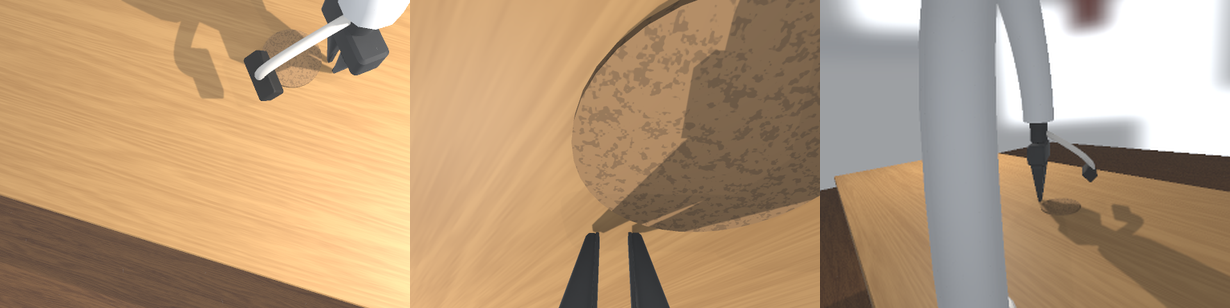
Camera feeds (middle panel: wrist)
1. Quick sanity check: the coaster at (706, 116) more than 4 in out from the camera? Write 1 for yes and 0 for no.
0
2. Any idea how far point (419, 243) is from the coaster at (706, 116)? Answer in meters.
0.148 m
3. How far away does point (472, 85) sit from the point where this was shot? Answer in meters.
0.074 m
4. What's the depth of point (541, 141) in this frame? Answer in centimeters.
8.8 cm
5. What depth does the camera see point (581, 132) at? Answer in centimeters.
7.9 cm
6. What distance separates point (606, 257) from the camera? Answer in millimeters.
143 mm
